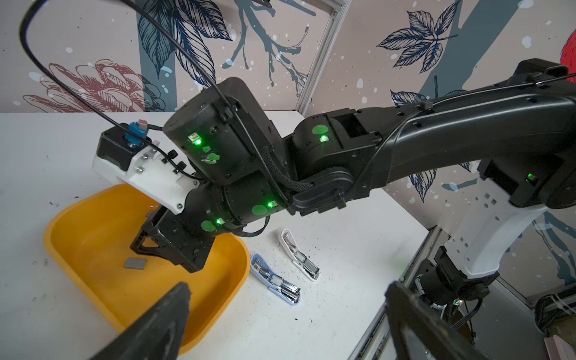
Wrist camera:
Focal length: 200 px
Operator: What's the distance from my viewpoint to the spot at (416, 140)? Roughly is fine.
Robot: Approx. 16 cm
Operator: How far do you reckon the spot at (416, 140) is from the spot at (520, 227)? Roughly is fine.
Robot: Approx. 26 cm
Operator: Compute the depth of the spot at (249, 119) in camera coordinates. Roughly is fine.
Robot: Approx. 15 cm
